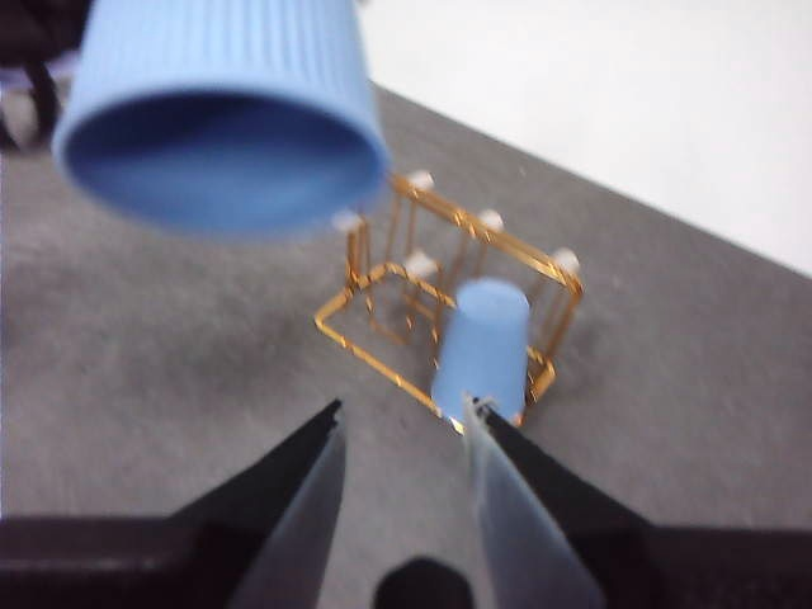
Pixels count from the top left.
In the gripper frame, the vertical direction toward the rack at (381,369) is down.
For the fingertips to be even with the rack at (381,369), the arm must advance 38.3 centimeters.
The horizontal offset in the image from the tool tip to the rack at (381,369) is 3.3 centimeters to the left.
